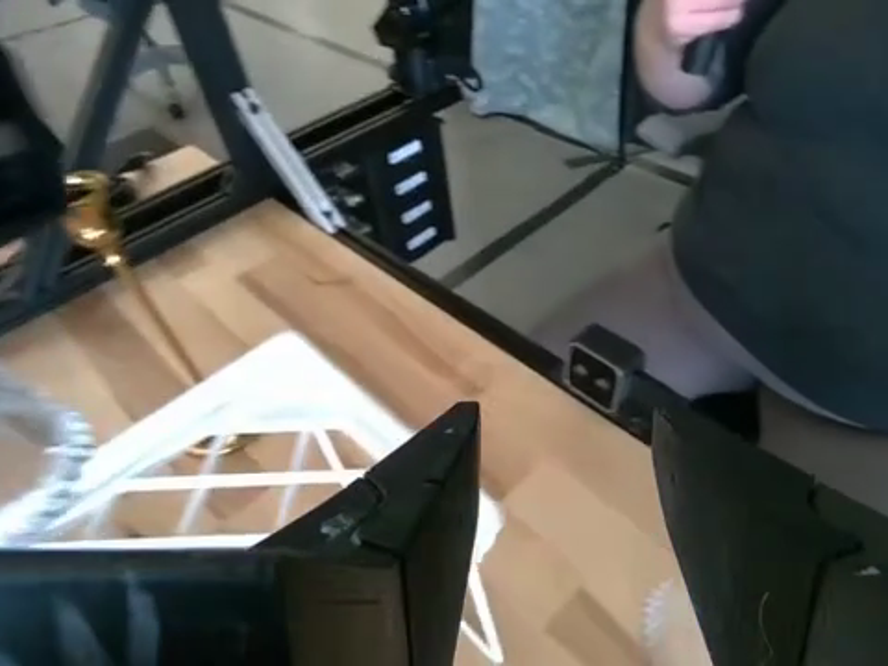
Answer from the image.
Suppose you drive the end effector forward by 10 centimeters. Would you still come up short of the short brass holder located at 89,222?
Yes
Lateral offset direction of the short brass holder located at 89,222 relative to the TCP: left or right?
Left
